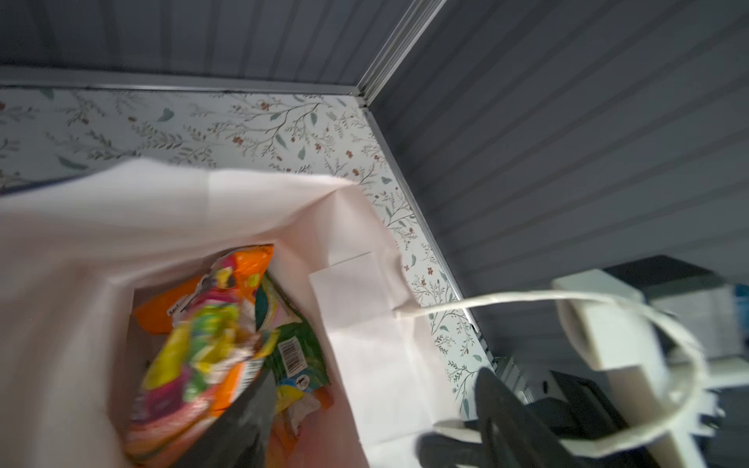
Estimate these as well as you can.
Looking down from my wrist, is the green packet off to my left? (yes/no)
Yes.

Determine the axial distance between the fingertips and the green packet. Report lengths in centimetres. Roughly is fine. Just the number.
10

